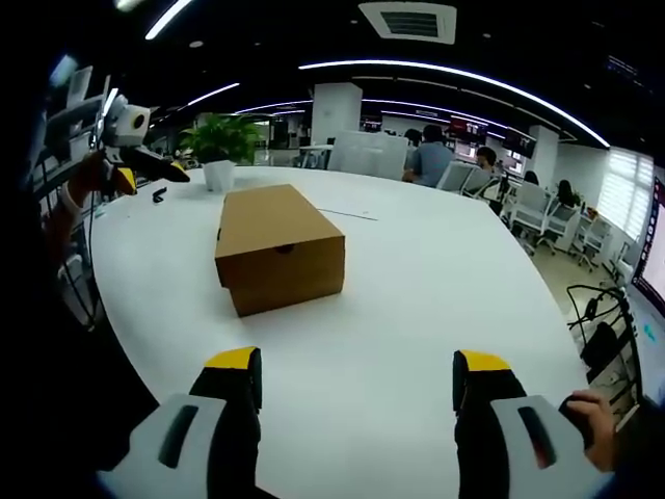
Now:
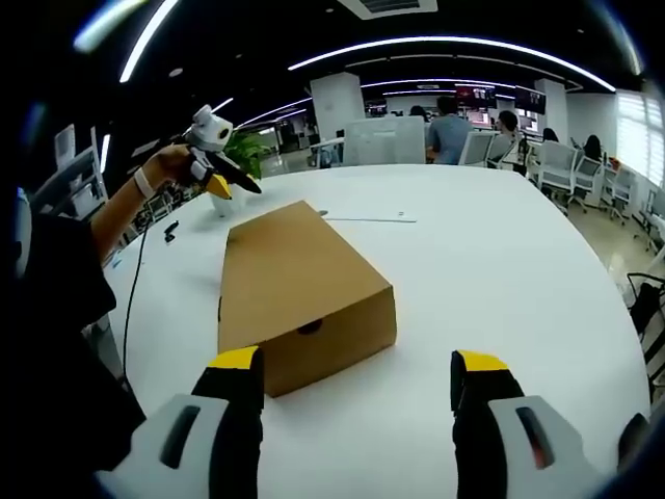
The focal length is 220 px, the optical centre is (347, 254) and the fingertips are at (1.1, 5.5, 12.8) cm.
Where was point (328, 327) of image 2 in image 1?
[295, 253]
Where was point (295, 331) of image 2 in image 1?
[274, 248]
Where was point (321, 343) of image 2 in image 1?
[286, 267]
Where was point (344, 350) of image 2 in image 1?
[303, 282]
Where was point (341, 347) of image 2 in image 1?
[301, 277]
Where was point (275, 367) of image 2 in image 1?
[247, 281]
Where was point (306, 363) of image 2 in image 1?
[271, 285]
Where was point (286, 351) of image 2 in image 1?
[262, 266]
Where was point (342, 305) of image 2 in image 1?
[309, 239]
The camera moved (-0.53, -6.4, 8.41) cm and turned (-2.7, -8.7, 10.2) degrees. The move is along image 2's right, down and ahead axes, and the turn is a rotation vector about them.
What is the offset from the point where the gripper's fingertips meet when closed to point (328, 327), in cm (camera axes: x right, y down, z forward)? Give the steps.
Same point in image 1: (295, 253)
Lens distortion: small
Without the rotation = (295, 253) rotated by (2.7, 8.7, -10.2) degrees = (329, 249)
Shift in y = 249 - 327 = -78 px
Pixels from centre = 249 - 254 = -5 px
Depth = (focal length * move down - pixels from centre * move ahead) / shift = (220 * (-6.4) - (-5) * 8.41) / (-78) = (-1408 - (-42.05)) / (-78) = -1365.95 / (-78) = 17.5 cm
Right of the camera: about -1.6 cm
Down from the camera: about 6.2 cm
From the fingertips = (right, down, depth) - fingertips = (-1.6, 6.2, 17.5) - (1.1, 5.5, 12.8) = (-2.7, 0.7, 4.7) cm
Would closing now pinch that exact spot? no
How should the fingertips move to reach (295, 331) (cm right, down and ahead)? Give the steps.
Same point in image 1: (274, 248)
Lens distortion: small
Without the rotation = (274, 248) rotated by (2.7, 8.7, -10.2) degrees = (309, 248)
Shift in y = 248 - 331 = -83 px
Pixels from centre = 248 - 254 = -6 px
Depth = (focal length * move down - pixels from centre * move ahead) / shift = (220 * (-6.4) - (-6) * 8.41) / (-83) = (-1408 - (-50.46)) / (-83) = -1357.54 / (-83) = 16.4 cm
Right of the camera: about -4.1 cm
Down from the camera: about 6.1 cm
From the fingertips = (right, down, depth) - fingertips = (-4.1, 6.1, 16.4) - (1.1, 5.5, 12.8) = (-5.2, 0.6, 3.6) cm
Would closing now pinch that exact spot? no
